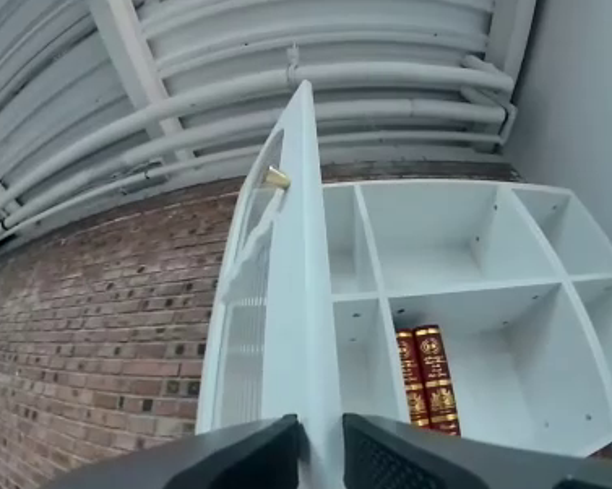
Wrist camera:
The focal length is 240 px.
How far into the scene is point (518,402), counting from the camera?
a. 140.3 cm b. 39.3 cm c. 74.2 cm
b
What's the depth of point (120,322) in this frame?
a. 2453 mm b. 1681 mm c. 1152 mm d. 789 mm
d
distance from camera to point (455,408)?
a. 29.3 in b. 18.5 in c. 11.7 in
c
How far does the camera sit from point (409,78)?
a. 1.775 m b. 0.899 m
b
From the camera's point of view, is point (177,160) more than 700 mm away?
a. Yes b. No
a
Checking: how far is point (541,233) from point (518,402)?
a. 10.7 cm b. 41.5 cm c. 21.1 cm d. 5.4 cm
b
